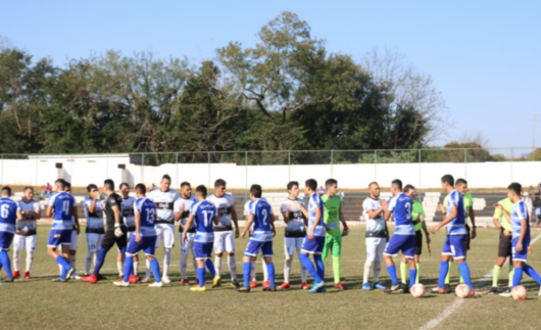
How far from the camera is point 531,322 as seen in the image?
8736mm

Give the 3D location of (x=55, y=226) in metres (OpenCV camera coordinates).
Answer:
(-4.63, 1.32, 12.97)

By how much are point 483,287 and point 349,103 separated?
142 ft

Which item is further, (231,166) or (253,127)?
(253,127)

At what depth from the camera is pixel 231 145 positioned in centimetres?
5223

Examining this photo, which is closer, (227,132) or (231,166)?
(231,166)

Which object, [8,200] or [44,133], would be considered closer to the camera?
[8,200]

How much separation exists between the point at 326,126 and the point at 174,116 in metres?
14.2

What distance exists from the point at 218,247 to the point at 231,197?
1.06 m

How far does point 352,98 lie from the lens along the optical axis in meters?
54.5

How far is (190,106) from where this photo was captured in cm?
5258

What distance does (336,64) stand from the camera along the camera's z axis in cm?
5635

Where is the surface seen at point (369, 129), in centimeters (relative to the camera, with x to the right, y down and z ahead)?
(901, -327, 5516)

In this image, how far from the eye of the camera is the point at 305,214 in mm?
11991

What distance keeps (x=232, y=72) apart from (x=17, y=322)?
48327mm

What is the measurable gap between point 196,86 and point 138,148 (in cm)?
781

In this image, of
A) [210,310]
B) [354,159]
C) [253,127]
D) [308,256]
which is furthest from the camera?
[253,127]

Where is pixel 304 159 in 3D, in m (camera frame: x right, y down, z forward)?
(2.03, -0.30, 35.73)

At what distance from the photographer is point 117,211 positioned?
504 inches

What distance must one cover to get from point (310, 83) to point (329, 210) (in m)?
44.6

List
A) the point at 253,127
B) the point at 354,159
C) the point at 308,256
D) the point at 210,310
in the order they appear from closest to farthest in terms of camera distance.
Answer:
the point at 210,310 < the point at 308,256 < the point at 354,159 < the point at 253,127

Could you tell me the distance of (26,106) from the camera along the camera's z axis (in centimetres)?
5980

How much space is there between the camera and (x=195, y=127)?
5237cm
